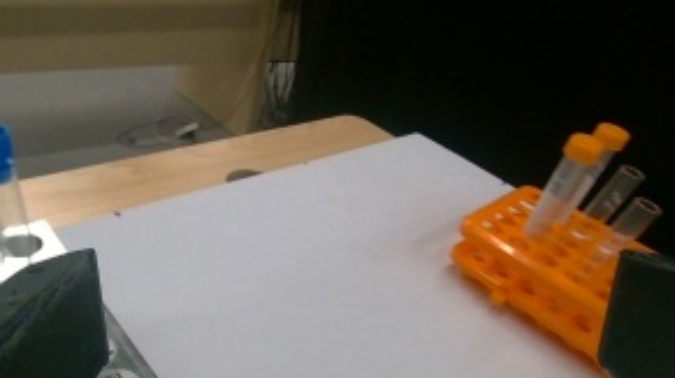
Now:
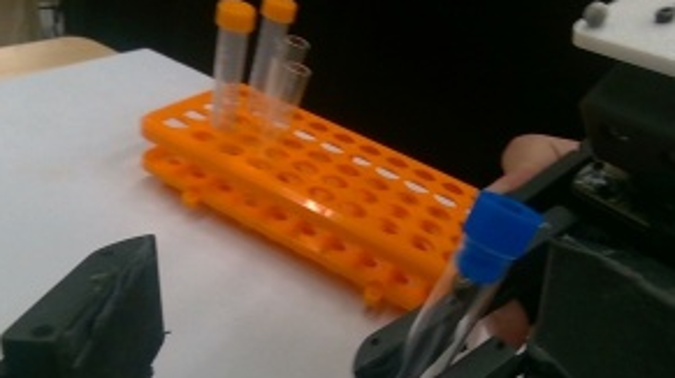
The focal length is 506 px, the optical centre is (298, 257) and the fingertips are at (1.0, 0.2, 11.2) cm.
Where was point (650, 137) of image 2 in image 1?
out of view
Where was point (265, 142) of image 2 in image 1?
[583, 259]
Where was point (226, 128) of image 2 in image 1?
[540, 238]
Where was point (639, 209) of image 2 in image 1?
out of view
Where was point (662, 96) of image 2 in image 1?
out of view
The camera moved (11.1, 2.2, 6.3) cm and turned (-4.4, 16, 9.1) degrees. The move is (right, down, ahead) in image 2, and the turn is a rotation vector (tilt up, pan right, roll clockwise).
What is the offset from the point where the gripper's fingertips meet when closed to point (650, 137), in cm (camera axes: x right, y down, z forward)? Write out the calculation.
In image 1: out of view, so can't triangulate
Depth by eye ≈ 13.3 cm
Right of the camera ≈ 9.4 cm
Down from the camera ≈ -3.2 cm
Offset = (right, down, depth) - fingertips = (9.4, -3.2, 13.3) - (1.0, 0.2, 11.2) = (8.4, -3.4, 2.1) cm
Would closing now pinch that exact spot? no
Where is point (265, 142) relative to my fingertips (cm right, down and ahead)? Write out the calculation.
In image 1: (583, 259)
Lens distortion: small
Corrected for the turn = (583, 259) rotated by (4.4, -16, -9.1) degrees = (414, 192)
Shift in x = 414 - 265 = 149 px
Pixels from centre = 414 - 298 = 116 px
Depth = (focal length × move right - pixels from centre × move ahead) / shift = (506 × 11.1 - 116 × 6.3) / 149 = (5616.6 - 730.8) / 149 = 4885.8 / 149 = 32.8 cm
Right of the camera = (x - centre x) × depth / focal length = (265 - 298) × 32.8 / 506 = -2.1 cm
Down from the camera = (y - centre y) × depth / focal length = (142 - 257) × 32.8 / 506 = -7.5 cm
Offset = (right, down, depth) - fingertips = (-2.1, -7.5, 32.8) - (1.0, 0.2, 11.2) = (-3.1, -7.7, 21.6) cm
Would closing now pinch that exact spot? no
